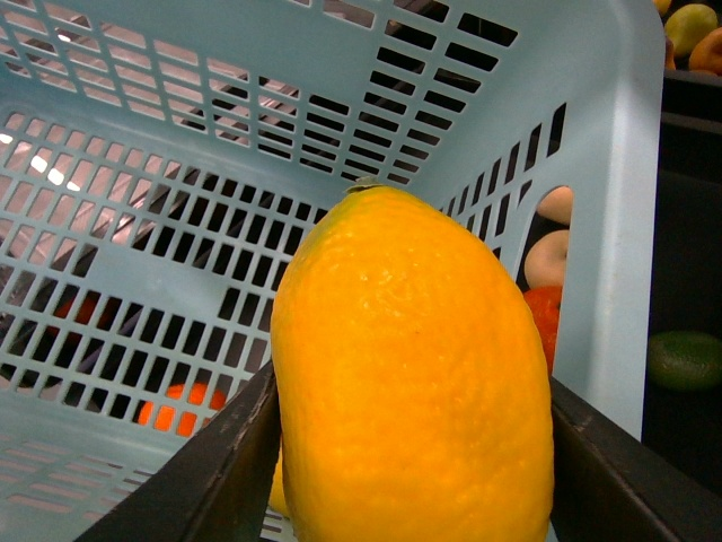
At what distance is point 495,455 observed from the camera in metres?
0.069

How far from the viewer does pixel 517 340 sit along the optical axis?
0.252 ft

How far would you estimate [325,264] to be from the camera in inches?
3.02

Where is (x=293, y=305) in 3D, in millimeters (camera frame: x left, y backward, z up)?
(12, -77, -5)

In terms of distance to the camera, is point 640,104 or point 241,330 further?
point 241,330

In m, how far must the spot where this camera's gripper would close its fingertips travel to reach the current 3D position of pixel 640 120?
0.126

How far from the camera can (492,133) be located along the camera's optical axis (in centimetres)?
23.2

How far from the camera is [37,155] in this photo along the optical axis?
311mm

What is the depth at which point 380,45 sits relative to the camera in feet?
0.701

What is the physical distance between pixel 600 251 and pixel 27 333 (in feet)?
1.081

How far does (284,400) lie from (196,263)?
256 mm

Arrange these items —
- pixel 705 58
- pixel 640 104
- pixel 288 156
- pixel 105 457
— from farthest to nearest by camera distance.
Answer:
pixel 705 58, pixel 288 156, pixel 105 457, pixel 640 104

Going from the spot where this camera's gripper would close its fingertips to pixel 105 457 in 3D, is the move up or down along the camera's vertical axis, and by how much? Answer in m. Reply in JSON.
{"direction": "down", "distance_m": 0.087}

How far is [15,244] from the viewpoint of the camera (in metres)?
0.292

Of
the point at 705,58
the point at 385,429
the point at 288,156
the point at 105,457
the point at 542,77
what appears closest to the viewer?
the point at 385,429

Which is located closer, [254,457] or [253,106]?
[254,457]

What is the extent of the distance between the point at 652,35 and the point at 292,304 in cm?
17.2

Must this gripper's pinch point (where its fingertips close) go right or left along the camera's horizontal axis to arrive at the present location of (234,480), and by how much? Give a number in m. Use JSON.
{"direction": "left", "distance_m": 0.028}

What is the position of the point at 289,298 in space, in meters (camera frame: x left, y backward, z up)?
(0.013, -0.079, -0.004)

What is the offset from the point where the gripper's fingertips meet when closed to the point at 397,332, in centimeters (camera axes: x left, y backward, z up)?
(0.2, 3.0, 1.4)

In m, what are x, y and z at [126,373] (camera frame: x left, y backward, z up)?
(0.156, -0.298, -0.064)

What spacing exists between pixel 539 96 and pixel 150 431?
11.40 inches

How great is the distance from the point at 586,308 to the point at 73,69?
308 millimetres

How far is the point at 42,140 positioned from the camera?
295 millimetres

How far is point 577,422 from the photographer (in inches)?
3.01

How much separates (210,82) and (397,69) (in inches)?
4.72

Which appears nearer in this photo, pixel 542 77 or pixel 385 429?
pixel 385 429
